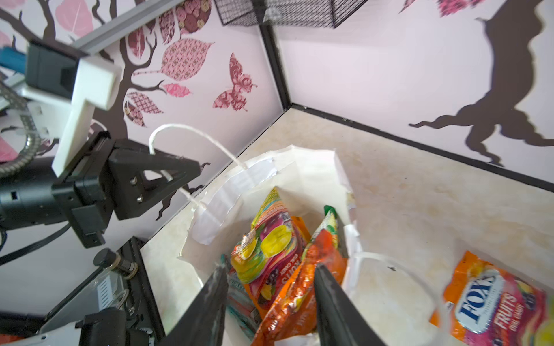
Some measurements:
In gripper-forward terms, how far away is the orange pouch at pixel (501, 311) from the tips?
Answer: I'd say 9.8 cm.
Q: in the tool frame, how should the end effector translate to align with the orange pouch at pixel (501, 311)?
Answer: Slide 32.1 cm to the right and 20.3 cm down.
